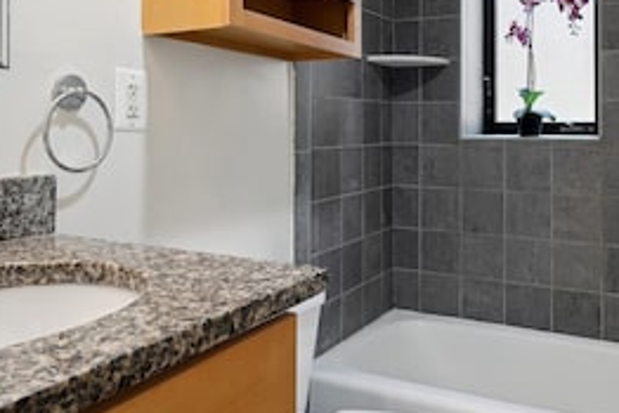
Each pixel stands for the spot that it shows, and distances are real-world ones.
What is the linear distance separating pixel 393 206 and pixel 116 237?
1.53 m

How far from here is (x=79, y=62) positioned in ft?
3.87

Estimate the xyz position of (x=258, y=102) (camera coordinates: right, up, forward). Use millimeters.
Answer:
(-135, 303, 1685)

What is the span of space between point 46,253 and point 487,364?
1.88 metres

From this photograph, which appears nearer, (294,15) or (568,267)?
(294,15)

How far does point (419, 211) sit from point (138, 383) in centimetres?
209

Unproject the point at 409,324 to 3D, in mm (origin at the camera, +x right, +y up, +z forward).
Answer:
(428, -469, 2508)

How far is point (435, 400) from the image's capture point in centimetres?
177

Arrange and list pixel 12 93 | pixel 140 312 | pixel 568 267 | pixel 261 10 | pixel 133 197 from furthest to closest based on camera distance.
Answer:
pixel 568 267 > pixel 261 10 > pixel 133 197 > pixel 12 93 > pixel 140 312

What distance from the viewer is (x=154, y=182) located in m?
1.37

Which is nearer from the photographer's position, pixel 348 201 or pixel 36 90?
pixel 36 90

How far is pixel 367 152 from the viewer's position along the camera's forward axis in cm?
242

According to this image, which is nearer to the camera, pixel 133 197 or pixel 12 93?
pixel 12 93

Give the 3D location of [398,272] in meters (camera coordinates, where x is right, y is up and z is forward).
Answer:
(0.40, -0.27, 2.64)

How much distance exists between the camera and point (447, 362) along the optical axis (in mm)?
2464

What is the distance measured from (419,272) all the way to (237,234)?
115 cm

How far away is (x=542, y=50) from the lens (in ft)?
7.79

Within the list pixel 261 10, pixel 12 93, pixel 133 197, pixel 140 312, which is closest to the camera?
pixel 140 312

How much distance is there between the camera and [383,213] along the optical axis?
257cm

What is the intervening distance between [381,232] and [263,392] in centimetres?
185

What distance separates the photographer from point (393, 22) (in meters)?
2.47

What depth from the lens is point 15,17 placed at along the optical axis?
1066mm

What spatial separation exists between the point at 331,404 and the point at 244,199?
0.72 metres
